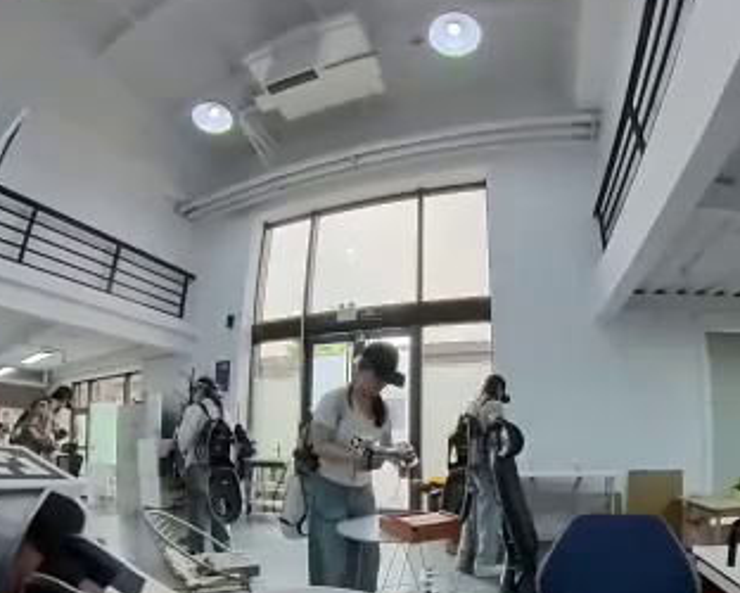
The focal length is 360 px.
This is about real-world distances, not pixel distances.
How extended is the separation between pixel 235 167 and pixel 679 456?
7.224 m

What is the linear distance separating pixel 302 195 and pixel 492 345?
3.463 m

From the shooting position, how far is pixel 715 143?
117.9 centimetres

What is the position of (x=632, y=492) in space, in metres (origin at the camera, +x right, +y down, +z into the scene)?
(2.487, 1.727, 2.455)

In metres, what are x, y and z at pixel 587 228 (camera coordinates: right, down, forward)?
(2.367, -0.888, 3.698)

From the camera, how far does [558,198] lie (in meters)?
3.974

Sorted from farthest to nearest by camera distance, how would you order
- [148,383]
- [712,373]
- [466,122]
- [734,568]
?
[148,383]
[466,122]
[712,373]
[734,568]

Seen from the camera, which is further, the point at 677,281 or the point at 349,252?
the point at 349,252

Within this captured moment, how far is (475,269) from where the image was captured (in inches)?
169.98

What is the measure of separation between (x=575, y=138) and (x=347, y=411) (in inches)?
170.07

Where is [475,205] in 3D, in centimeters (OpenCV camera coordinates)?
(131.6, -122.2, 464.4)

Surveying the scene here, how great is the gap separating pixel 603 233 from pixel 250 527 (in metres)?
5.118

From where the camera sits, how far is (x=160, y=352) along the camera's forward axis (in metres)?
5.456

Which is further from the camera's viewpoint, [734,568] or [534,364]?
[534,364]

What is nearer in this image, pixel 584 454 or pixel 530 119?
pixel 584 454

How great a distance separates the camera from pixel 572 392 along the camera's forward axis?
10.308ft

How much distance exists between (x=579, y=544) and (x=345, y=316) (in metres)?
4.129

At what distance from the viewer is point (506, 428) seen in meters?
1.112

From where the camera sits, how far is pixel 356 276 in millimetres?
4937

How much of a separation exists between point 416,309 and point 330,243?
1.704 meters

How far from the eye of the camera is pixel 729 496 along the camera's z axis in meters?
1.835

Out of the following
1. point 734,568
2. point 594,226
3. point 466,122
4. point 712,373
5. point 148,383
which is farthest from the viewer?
point 148,383

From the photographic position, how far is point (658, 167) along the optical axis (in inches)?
66.67
